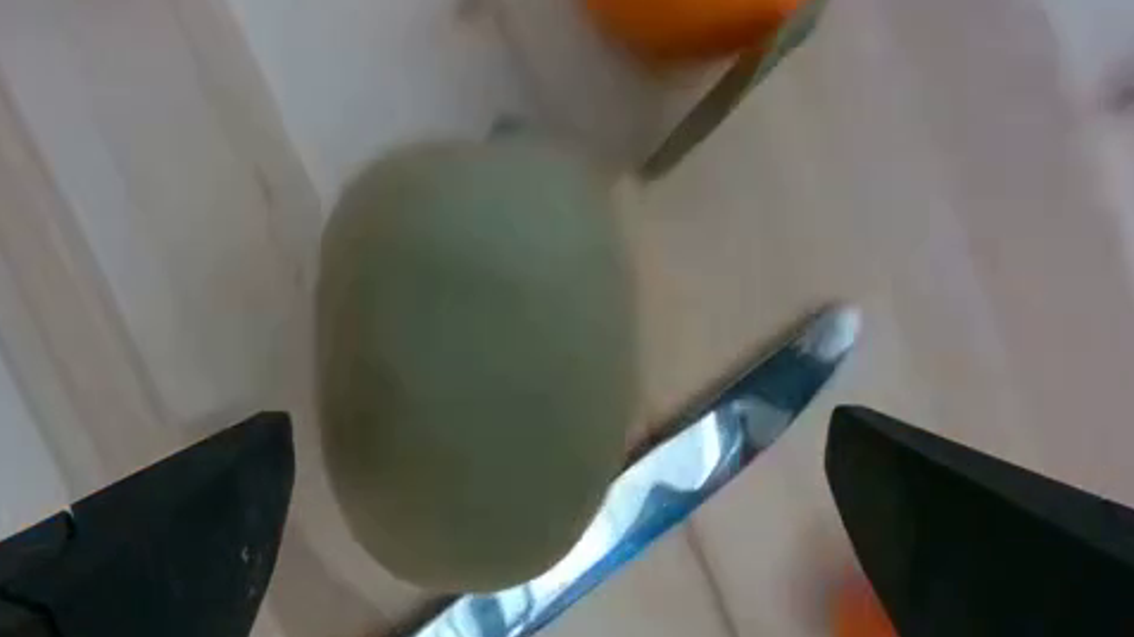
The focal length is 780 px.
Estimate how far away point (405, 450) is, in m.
0.11
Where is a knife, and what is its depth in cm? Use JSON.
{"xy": [666, 493], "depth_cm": 14.7}
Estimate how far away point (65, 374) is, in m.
0.15
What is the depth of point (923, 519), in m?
0.09
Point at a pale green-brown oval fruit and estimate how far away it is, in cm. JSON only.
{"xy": [476, 360], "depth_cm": 10.3}
